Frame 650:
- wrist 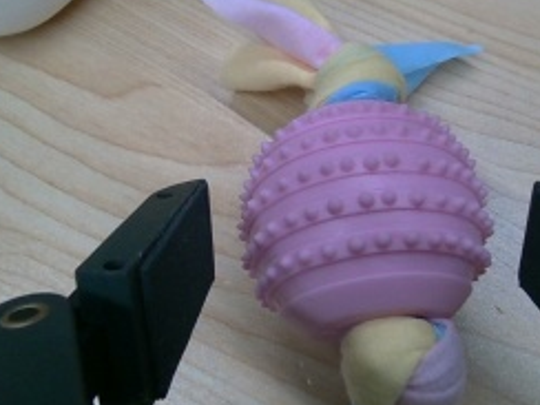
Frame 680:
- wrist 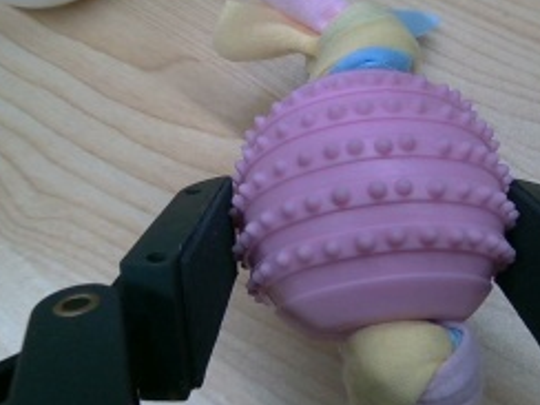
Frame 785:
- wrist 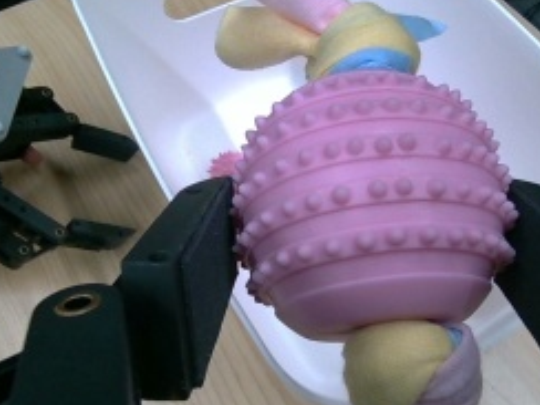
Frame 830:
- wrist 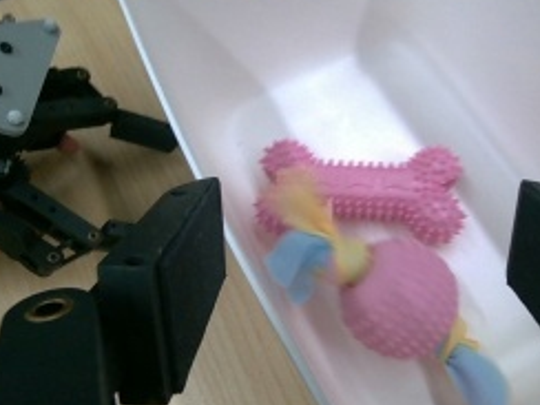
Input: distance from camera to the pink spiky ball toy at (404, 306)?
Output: The depth is 0.21m.
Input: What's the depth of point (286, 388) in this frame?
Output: Approximately 0.26m.
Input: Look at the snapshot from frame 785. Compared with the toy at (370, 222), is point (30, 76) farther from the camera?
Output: yes
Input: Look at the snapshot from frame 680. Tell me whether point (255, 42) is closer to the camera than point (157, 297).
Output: no
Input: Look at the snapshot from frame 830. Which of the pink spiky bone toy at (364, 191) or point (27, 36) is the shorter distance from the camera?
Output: Point (27, 36) sits closer.
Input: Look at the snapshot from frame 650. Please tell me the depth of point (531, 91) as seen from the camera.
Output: Roughly 0.15m from the viewpoint.
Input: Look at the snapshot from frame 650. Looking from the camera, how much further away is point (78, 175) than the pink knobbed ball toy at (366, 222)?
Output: Roughly 0.08m farther from the camera.
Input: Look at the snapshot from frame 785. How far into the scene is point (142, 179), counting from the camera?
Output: 0.37m from the camera.
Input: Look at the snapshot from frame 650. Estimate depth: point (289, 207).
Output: Approximately 0.09m.
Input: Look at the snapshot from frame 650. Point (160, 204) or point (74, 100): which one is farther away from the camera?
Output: Point (74, 100) is the farther one.
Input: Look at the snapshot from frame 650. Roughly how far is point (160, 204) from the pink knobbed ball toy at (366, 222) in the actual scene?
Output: About 0.04m.
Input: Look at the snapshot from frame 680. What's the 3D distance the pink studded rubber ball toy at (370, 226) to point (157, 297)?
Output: They're about 0.03m apart.
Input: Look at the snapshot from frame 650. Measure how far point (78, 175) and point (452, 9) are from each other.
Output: Estimated: 0.14m.
